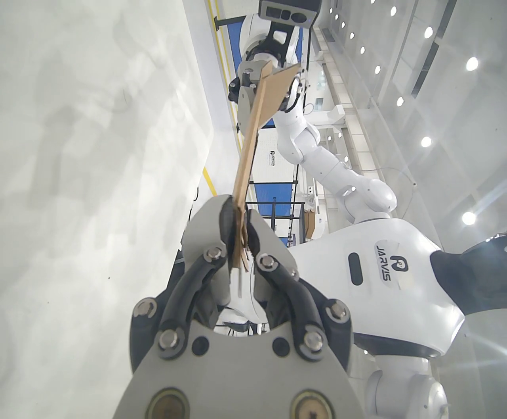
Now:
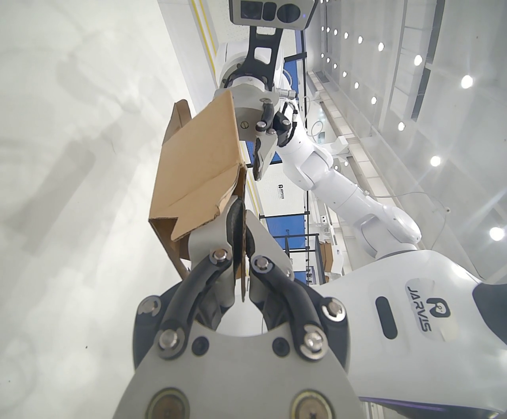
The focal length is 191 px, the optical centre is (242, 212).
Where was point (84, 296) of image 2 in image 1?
[105, 235]
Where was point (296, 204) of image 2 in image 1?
[286, 172]
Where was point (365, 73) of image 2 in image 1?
[373, 38]
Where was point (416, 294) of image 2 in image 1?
[382, 252]
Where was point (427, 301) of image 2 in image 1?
[390, 258]
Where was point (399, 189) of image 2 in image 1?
[387, 166]
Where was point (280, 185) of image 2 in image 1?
[272, 152]
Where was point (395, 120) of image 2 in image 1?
[395, 94]
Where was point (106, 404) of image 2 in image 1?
[122, 327]
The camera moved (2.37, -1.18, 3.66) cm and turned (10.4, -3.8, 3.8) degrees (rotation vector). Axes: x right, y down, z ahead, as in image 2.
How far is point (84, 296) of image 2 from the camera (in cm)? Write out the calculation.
In image 1: (105, 235)
Lens distortion: too large to triangulate
Estimated depth ≈ 21.8 cm
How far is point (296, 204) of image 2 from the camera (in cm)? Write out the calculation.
In image 1: (286, 172)
Lens distortion: small
With the camera's turn undone = (286, 172) rotated by (-10.4, 3.8, -3.8) degrees = (297, 204)
Parallax in x = 297 - 296 = 1 px, too small to triangulate
Estimated depth ≈ 377.5 cm
